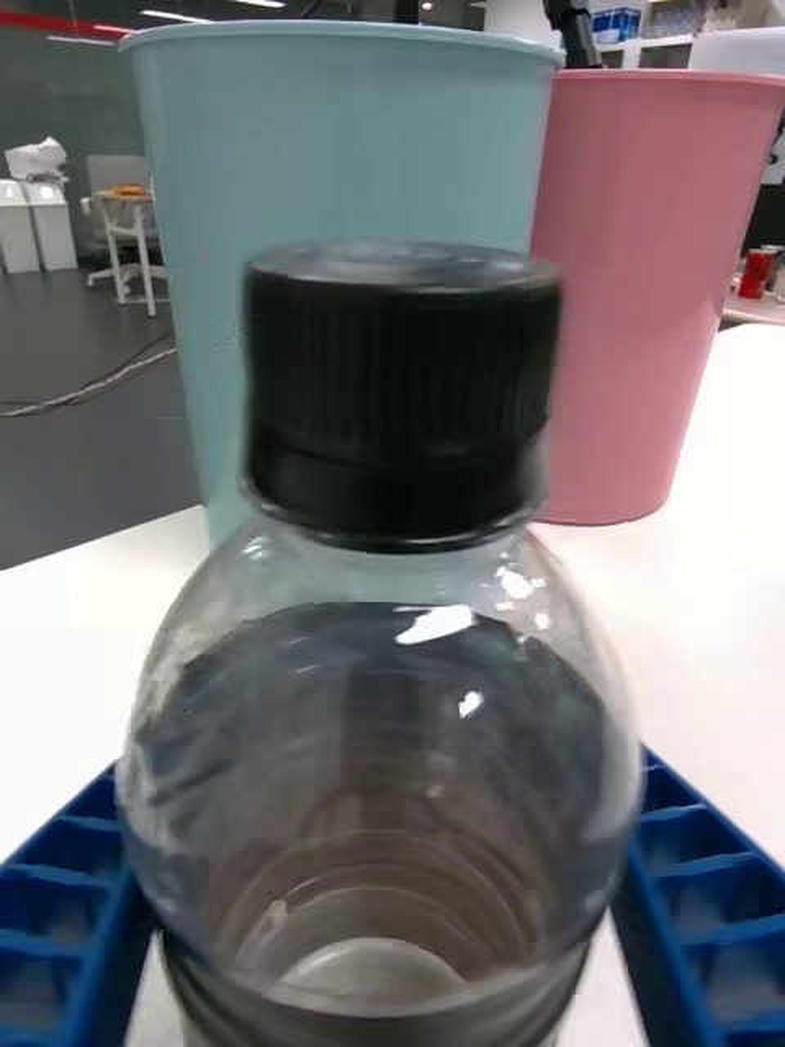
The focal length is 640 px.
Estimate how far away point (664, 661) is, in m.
0.279
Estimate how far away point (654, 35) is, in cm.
581.4
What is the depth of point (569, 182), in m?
0.289
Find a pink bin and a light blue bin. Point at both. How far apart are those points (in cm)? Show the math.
Pink bin: pixel (656, 278), depth ≈ 30.4 cm
Light blue bin: pixel (329, 195), depth ≈ 19.9 cm
Gap in the image plane ≈ 14.7 cm
Depth gap = 30.4 - 19.9 = 10.5 cm
Distance = √(gap in the image plane² + depth gap²) = √(14.7² + 10.5²) = 18.1 cm
